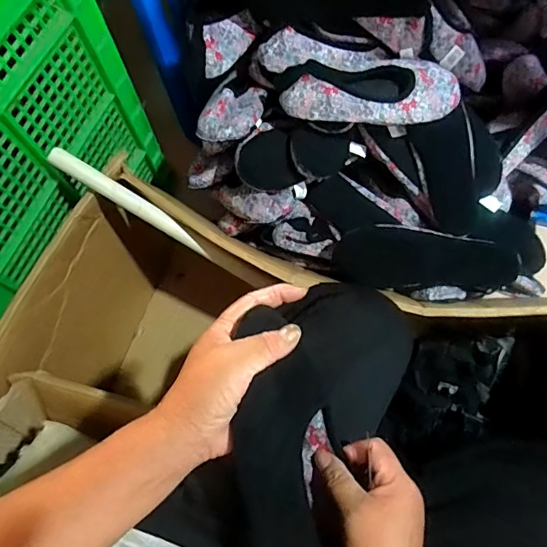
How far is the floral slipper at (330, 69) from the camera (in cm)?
68.0
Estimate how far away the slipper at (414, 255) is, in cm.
70.3
